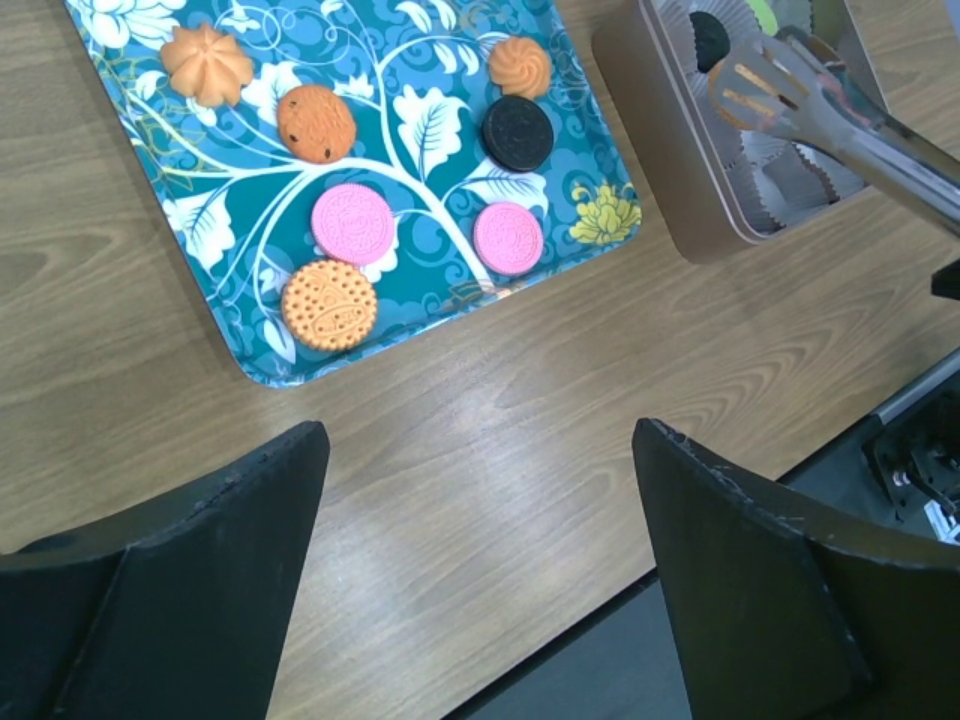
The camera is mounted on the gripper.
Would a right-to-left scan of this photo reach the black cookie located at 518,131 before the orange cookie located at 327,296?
yes
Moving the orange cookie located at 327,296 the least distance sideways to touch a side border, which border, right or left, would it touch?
left
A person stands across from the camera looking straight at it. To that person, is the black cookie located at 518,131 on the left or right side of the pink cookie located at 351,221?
left
